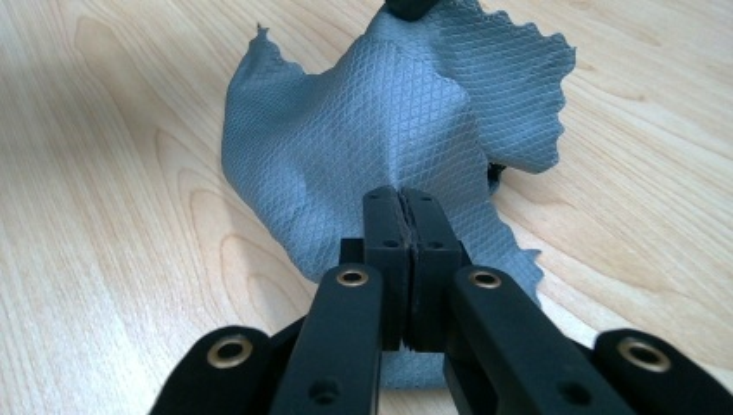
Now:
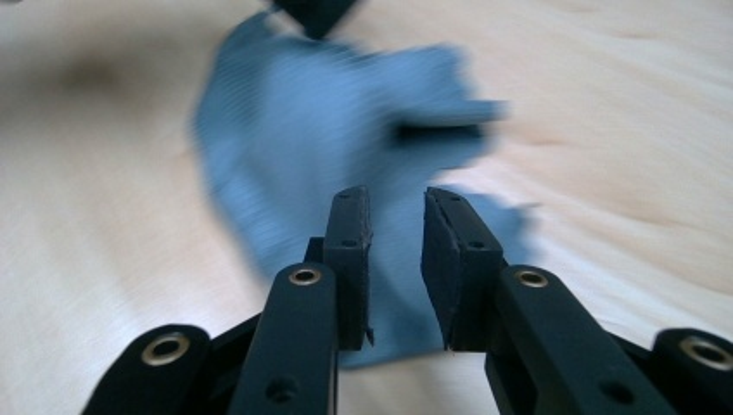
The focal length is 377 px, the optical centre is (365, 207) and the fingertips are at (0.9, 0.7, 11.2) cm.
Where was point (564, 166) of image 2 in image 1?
[569, 226]
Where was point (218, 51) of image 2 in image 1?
[228, 87]
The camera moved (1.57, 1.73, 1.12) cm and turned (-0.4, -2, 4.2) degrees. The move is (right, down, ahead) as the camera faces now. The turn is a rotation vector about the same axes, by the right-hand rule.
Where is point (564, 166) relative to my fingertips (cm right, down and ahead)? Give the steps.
Same point in image 1: (569, 226)
Lens distortion: small
Corrected for the turn = (569, 226) rotated by (0.4, 2, -4.2) degrees = (587, 208)
Shift in y = 208 − 166 = 42 px
Pixels from centre = 208 − 207 = 1 px
Depth = (focal length × move down − pixels from centre × move ahead) ÷ shift = (377 × 1.73 − 1 × 1.12) ÷ 42 = (652.21 − 1.12) ÷ 42 = 651.09 ÷ 42 = 15.5 cm
Right of the camera = (x − centre x) × depth ÷ focal length = (564 − 365) × 15.5 ÷ 377 = 8.2 cm
Down from the camera = (y − centre y) × depth ÷ focal length = (166 − 207) × 15.5 ÷ 377 = -1.7 cm
From the fingertips = (right, down, depth) − fingertips = (8.2, -1.7, 15.5) − (0.9, 0.7, 11.2) = (7.3, -2.4, 4.3) cm
Would the fingertips close on that exact spot? no
